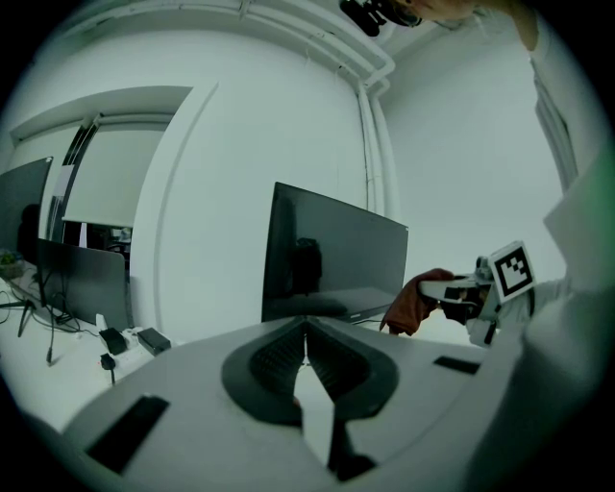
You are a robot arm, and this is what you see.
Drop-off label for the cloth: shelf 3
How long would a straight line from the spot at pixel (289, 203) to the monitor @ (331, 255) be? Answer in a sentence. The vector from the spot at pixel (289, 203) to the monitor @ (331, 255) has a length of 0.177 m.
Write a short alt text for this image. Fisheye view from a gripper in a white room with dark screens and a second device holding a reddish-brown cloth.
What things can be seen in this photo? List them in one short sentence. There are dark screens, a reddish-brown cloth, a black-and-white square marker, cables, a window with a blind, and white pipes.
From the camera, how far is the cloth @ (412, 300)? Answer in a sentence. Relative to the camera, the cloth @ (412, 300) sits at a depth of 0.219 m.
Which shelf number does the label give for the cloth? Shelf 3
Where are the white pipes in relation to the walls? The white pipes run along the top of the wall and down the corner of the room.
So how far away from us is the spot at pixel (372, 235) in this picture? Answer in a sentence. The scene depth at the spot at pixel (372, 235) is 0.472 m.
